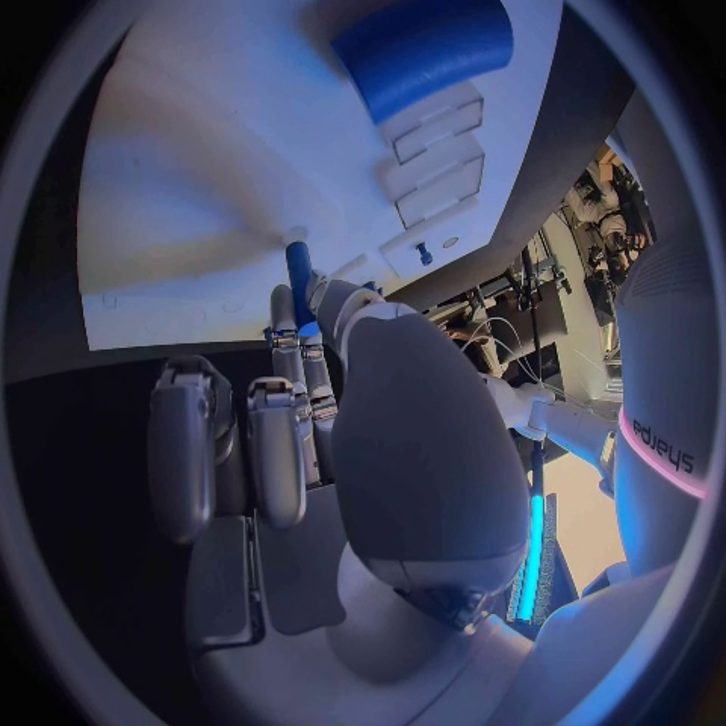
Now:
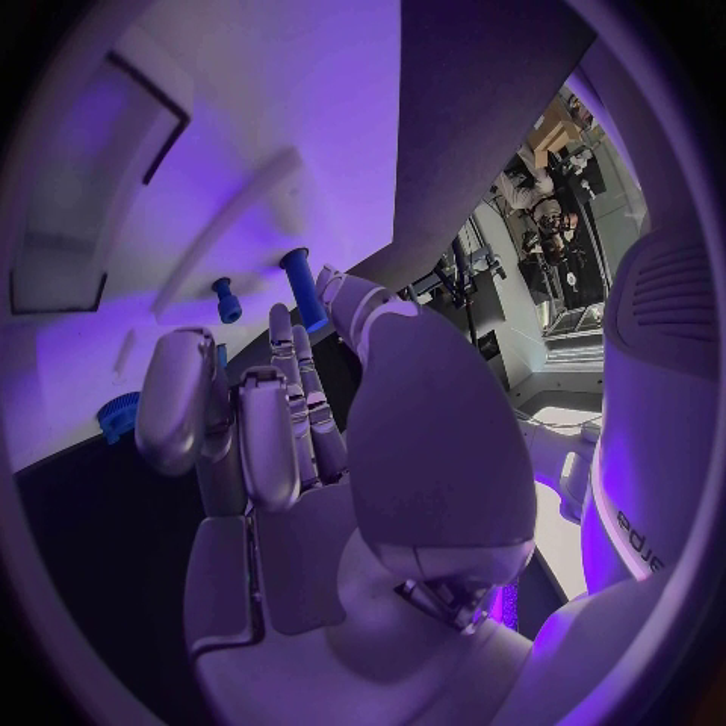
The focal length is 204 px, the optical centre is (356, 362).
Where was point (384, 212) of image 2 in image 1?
[491, 226]
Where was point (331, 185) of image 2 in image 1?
[478, 211]
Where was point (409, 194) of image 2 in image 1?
[504, 216]
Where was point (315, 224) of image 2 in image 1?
[464, 227]
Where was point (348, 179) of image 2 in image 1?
[485, 210]
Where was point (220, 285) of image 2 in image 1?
[421, 245]
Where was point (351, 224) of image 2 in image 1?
[475, 230]
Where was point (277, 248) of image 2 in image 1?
[447, 235]
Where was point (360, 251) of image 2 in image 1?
[471, 247]
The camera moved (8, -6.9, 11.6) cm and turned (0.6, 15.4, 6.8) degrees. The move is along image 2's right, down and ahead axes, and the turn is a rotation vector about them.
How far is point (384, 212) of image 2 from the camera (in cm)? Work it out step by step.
Match in image 1: (491, 226)
Lens distortion: too large to triangulate
Estimated depth ≈ 14.5 cm
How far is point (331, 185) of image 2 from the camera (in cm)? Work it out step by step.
Match in image 1: (478, 211)
Lens distortion: too large to triangulate
Estimated depth ≈ 9.2 cm
